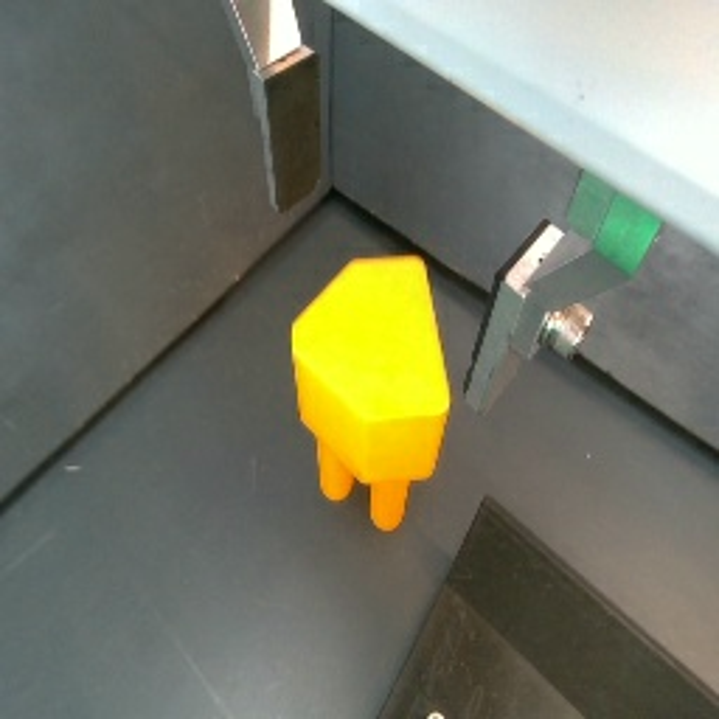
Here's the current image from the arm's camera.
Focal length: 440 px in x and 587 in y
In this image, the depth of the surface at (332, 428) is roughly 18 cm.
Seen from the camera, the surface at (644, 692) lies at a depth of 18 cm.
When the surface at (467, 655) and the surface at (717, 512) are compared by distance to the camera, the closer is the surface at (467, 655).
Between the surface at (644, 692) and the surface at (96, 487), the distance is 29 cm.
